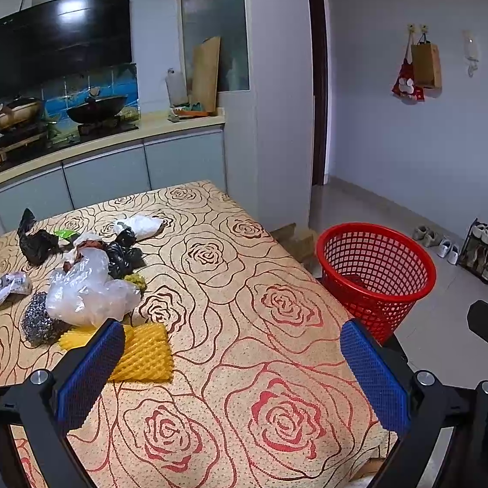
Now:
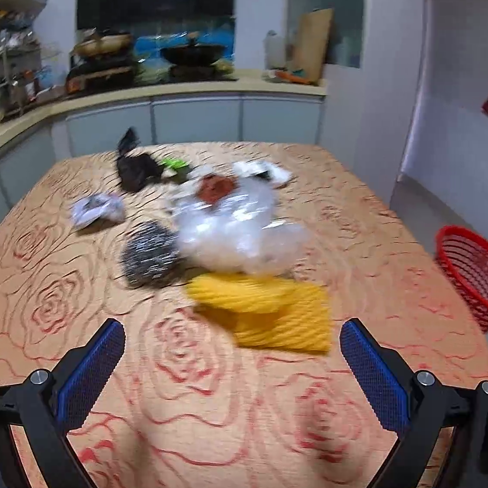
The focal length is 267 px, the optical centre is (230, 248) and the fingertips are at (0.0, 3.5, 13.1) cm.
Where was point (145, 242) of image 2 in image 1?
[33, 310]
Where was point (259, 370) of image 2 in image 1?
[116, 399]
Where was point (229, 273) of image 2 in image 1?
[86, 325]
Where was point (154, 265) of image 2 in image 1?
[40, 328]
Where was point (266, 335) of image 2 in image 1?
[115, 371]
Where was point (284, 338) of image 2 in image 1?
[127, 372]
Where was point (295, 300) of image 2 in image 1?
[133, 340]
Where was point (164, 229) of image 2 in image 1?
[44, 297]
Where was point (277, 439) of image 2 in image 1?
[130, 452]
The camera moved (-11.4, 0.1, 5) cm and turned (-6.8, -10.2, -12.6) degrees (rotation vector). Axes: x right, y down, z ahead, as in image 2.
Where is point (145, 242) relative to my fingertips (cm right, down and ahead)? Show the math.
In image 1: (33, 310)
Lens distortion: too large to triangulate
Depth by eye ≈ 23.8 cm
Right of the camera ≈ -7.8 cm
Down from the camera ≈ -0.6 cm
From the fingertips = (right, down, depth) − fingertips = (-7.8, -0.6, 23.8) − (0.0, 3.5, 13.1) = (-7.8, -4.1, 10.7) cm
Between the fingers? no
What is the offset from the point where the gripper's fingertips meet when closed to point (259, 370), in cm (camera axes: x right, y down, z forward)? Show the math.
In image 1: (116, 399)
Lens distortion: too large to triangulate
Depth by eye ≈ 18.4 cm
Right of the camera ≈ 2.2 cm
Down from the camera ≈ 9.2 cm
From the fingertips = (right, down, depth) − fingertips = (2.2, 9.2, 18.4) − (0.0, 3.5, 13.1) = (2.2, 5.7, 5.3) cm
Between the fingers? no
